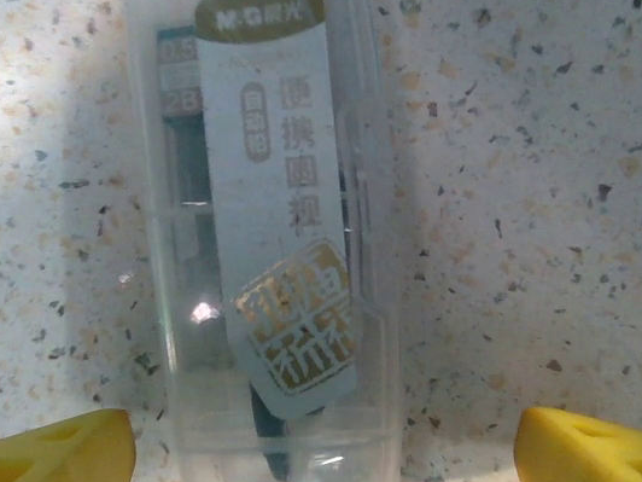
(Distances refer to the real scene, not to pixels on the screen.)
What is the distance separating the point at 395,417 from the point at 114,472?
0.185 feet

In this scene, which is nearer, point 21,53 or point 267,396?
point 267,396

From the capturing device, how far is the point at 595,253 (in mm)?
93

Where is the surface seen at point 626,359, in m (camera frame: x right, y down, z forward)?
(0.061, 0.024, 0.093)

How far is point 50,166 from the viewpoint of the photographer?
10.5cm

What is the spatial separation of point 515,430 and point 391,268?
4.2cm

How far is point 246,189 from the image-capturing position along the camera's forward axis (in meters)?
0.08

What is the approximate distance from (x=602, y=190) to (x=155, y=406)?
10.5 centimetres

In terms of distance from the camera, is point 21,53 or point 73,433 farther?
point 21,53

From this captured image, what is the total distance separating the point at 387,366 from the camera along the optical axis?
99 mm

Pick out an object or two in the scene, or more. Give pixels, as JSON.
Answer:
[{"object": "labelled clear plastic case", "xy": [267, 267]}]

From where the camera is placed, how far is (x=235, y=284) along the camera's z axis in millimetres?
82

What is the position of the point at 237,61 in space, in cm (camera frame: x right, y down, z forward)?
(-1.4, -3.0, 7.9)

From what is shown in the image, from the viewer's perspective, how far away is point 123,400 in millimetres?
106

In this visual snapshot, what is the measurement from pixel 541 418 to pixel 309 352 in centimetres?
4.4

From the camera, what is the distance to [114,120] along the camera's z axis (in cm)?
10.2

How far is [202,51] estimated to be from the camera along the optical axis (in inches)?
3.15
